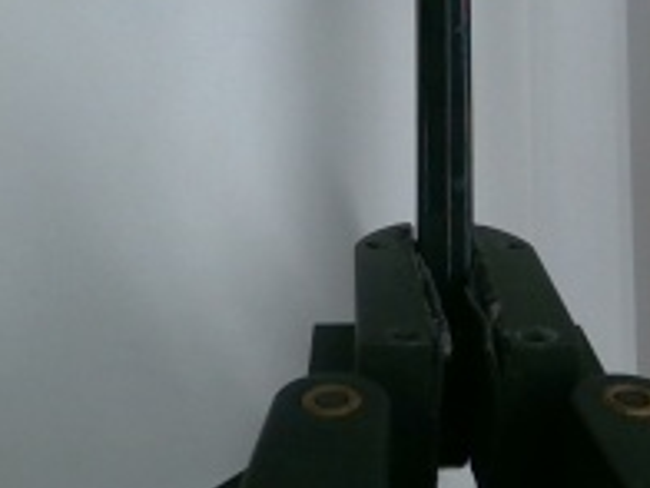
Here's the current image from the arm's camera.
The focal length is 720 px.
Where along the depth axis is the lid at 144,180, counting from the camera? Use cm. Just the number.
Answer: 15.4
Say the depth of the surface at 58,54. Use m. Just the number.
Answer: 0.148
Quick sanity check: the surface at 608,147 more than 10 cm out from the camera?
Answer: yep
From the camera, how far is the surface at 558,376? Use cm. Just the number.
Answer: 7.8
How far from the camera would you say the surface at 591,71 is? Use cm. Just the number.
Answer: 17.6
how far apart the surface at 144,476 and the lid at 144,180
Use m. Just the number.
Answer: 0.061
